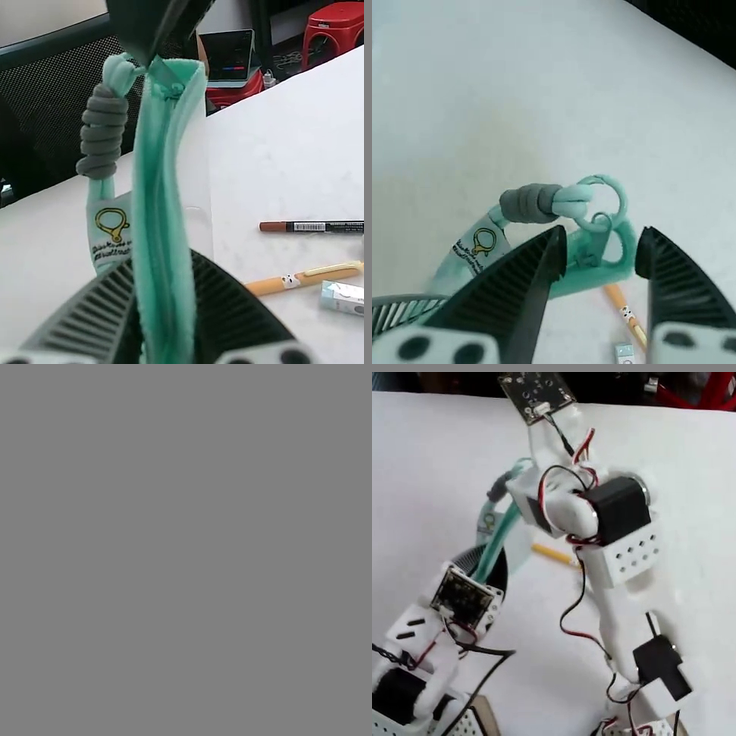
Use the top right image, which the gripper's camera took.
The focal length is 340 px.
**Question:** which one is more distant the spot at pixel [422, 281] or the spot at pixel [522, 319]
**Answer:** the spot at pixel [422, 281]

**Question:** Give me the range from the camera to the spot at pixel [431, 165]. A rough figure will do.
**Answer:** 15in

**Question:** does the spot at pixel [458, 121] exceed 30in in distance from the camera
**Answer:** no

